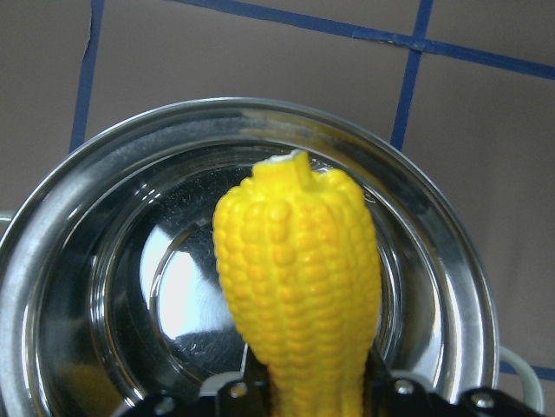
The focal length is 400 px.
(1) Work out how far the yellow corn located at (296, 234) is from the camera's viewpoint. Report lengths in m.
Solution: 0.123
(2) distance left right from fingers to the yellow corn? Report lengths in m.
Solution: left: 0.007
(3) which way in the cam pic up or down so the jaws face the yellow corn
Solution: up
